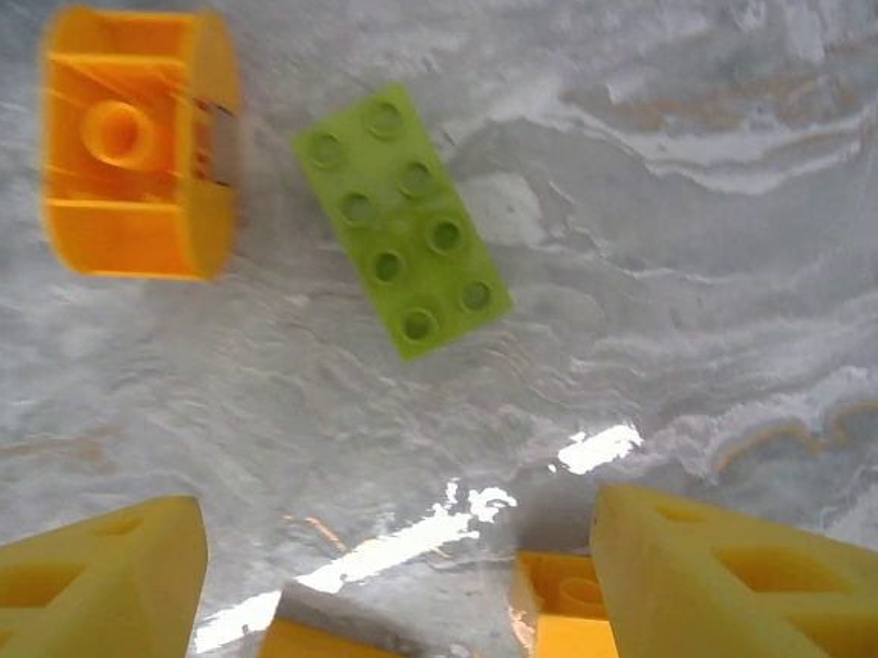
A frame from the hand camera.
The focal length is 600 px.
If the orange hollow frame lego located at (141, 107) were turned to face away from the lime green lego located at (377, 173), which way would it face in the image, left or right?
Left
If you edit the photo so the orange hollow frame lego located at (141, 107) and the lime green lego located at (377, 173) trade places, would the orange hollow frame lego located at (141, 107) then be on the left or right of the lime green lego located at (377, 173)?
Right
